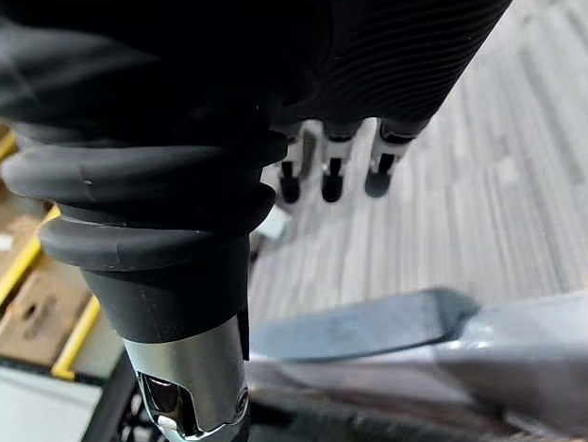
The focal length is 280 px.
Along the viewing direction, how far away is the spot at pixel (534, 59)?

28.9 inches

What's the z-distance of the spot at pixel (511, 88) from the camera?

29.6 inches

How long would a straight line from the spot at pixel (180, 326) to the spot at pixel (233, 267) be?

0.7 inches

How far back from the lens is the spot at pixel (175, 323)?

2.6 inches

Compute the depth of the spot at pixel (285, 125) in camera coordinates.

4.0 inches

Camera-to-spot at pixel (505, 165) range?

26.2 inches

